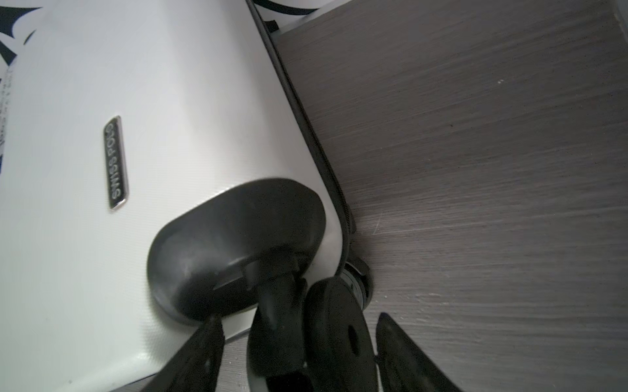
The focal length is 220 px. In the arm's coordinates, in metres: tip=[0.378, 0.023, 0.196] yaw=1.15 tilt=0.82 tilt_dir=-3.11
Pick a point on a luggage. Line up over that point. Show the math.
Luggage: pixel (170, 101)
Where the gripper would land: (299, 322)
Gap right in the picture ≈ -0.064 m
Gap up in the picture ≈ 0.103 m
Picture right, in the arm's axes = (cos(yaw), sin(yaw)) = (cos(1.15), sin(1.15)) = (0.408, 0.913)
Picture up, in the arm's axes = (-sin(yaw), cos(yaw)) = (-0.913, 0.408)
Move = gap right × picture right + gap up × picture up = -0.064 × (0.408, 0.913) + 0.103 × (-0.913, 0.408) = (-0.120, -0.016) m
Goal = tip + move = (0.378, 0.023) + (-0.120, -0.016) = (0.258, 0.007) m
Length of the move = √((-0.120)² + (-0.016)²) = 0.121 m
Lined up to begin with (within 0.02 m)? 0.121 ≥ 0.02, so no
